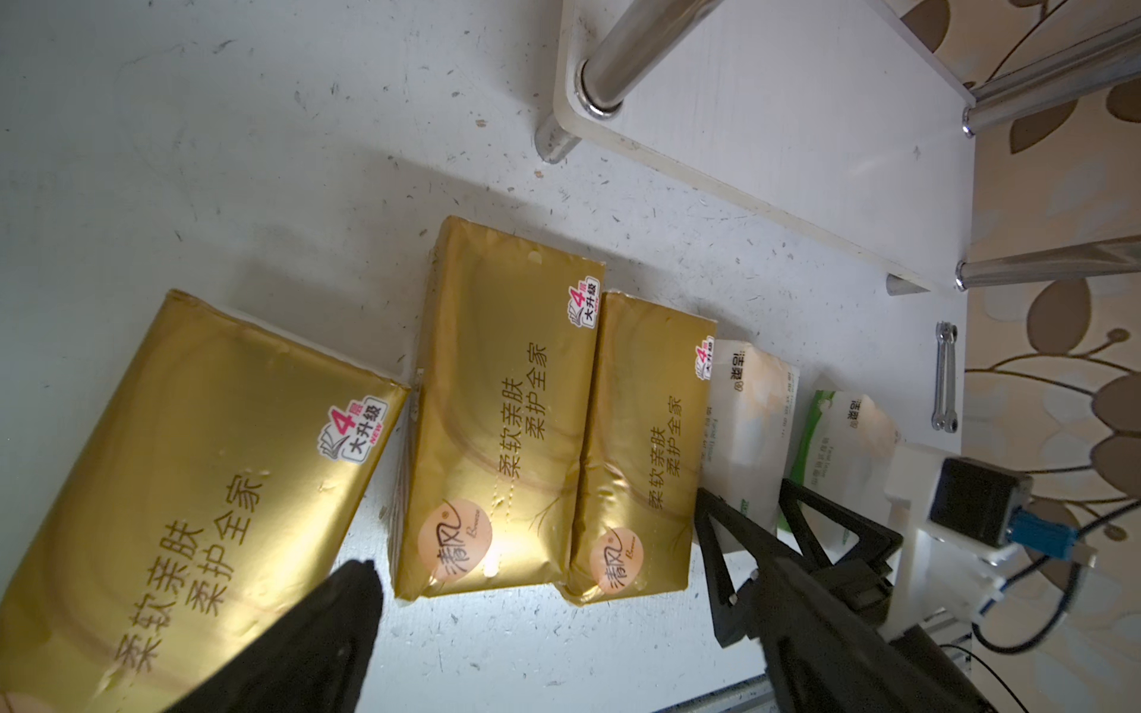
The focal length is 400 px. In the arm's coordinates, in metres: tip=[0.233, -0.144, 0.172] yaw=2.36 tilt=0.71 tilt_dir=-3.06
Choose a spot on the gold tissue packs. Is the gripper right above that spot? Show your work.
Gold tissue packs: pixel (493, 401)
Going straight down, the gripper lands at: (470, 491)
Gap right in the picture ≈ 0.010 m
Gap up in the picture ≈ 0.035 m
Picture right, in the arm's axes = (cos(yaw), sin(yaw)) = (cos(2.36), sin(2.36)) = (-0.710, 0.704)
Picture up, in the arm's axes = (-sin(yaw), cos(yaw)) = (-0.704, -0.710)
Move = gap right × picture right + gap up × picture up = 0.010 × (-0.710, 0.704) + 0.035 × (-0.704, -0.710) = (-0.032, -0.018) m
New position = tip + move = (0.233, -0.144) + (-0.032, -0.018) = (0.201, -0.162) m
Distance to move = √((-0.032)² + (-0.018)²) = 0.037 m
Lined up (within 0.02 m)? 0.037 ≥ 0.02, so no
